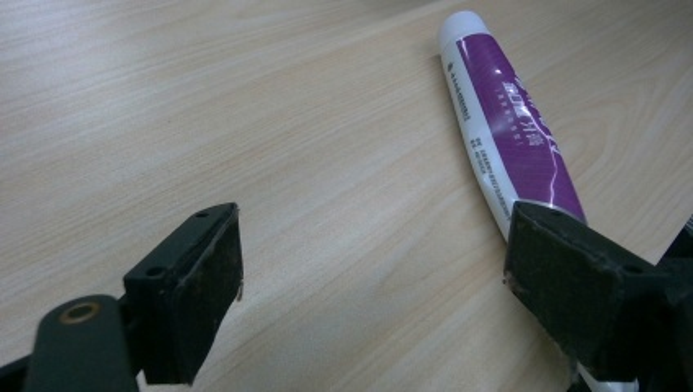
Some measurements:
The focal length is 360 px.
Which one is closer to the lens, point (551, 312) or point (108, 26), in this image?
Point (551, 312).
Estimate depth: point (496, 211).
Roughly 14.9 cm.
Point (23, 141) is how far from the camera?
Roughly 14.2 cm.
